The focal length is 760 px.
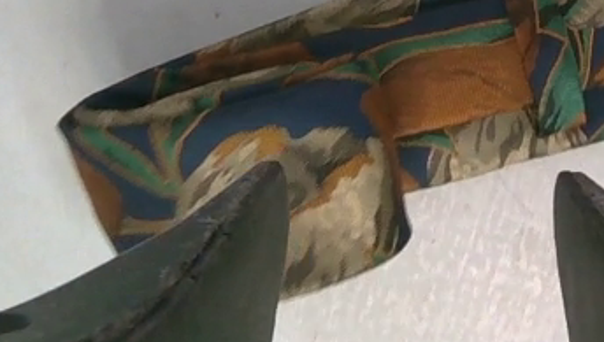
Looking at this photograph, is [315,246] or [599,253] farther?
[315,246]

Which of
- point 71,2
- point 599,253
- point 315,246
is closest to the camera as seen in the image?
point 599,253

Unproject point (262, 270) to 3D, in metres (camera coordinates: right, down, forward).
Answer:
(-0.006, 0.017, 0.132)

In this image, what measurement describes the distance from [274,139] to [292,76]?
0.01 m

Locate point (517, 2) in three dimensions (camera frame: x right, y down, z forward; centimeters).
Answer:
(5.6, -4.4, 19.0)

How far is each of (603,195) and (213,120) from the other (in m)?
0.09

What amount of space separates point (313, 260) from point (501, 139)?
6.7 centimetres

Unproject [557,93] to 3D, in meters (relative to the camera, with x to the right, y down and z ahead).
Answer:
(0.067, -0.020, 0.190)

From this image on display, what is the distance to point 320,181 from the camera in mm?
178

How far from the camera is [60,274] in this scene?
246mm

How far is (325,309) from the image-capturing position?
245 millimetres

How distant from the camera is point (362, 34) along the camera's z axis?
202mm

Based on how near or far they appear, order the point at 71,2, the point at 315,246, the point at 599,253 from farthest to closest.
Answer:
the point at 71,2 > the point at 315,246 > the point at 599,253

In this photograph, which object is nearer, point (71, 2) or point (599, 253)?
point (599, 253)

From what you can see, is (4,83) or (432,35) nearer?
(432,35)

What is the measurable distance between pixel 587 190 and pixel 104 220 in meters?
0.12

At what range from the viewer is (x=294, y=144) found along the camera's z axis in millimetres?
176

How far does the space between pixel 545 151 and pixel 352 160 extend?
0.215ft

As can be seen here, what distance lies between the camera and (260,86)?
0.578 ft

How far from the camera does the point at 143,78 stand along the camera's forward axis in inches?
8.43

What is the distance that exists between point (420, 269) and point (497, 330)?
0.114 feet

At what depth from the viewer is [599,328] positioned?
10.6cm

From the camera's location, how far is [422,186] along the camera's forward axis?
22.1 centimetres
